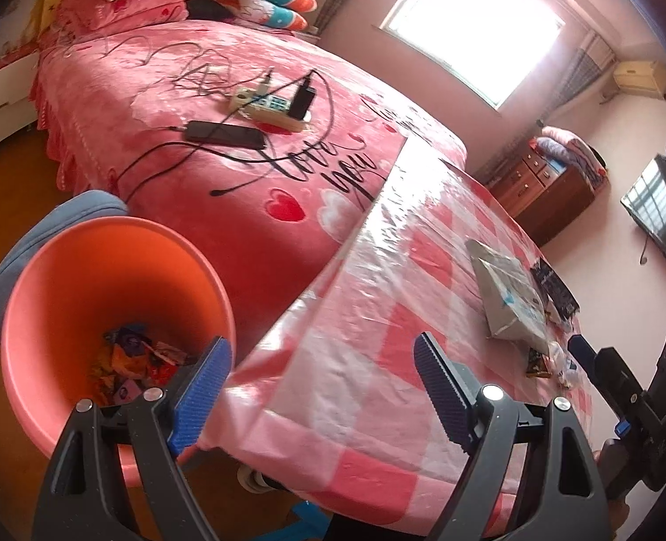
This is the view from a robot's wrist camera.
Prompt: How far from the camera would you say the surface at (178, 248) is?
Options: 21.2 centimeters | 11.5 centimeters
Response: 21.2 centimeters

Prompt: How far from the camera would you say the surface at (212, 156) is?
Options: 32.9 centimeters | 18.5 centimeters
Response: 32.9 centimeters

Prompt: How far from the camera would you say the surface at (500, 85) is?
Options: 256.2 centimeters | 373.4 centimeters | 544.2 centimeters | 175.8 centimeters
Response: 175.8 centimeters

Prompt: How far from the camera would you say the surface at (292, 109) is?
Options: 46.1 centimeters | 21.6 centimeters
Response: 46.1 centimeters

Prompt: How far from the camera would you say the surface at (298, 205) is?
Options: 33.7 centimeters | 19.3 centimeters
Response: 33.7 centimeters

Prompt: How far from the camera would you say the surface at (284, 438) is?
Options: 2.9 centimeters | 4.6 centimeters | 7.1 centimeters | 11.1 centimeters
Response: 11.1 centimeters

